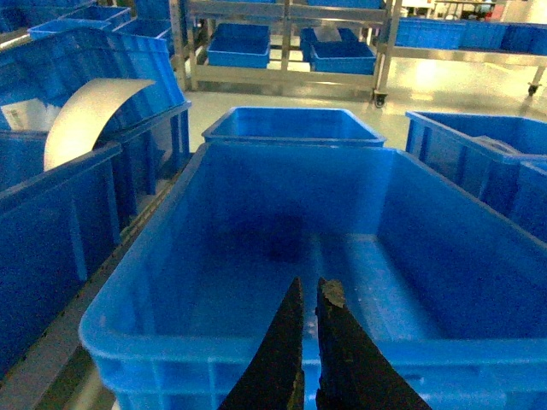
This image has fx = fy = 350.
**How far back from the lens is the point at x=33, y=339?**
35.6 centimeters

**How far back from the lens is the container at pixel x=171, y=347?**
15.4 centimeters

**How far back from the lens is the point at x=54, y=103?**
53.8 centimeters

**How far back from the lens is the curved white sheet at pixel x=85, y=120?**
46.7 centimeters

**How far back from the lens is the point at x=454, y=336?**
36.7 centimeters

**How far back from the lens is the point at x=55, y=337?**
34.4 centimeters

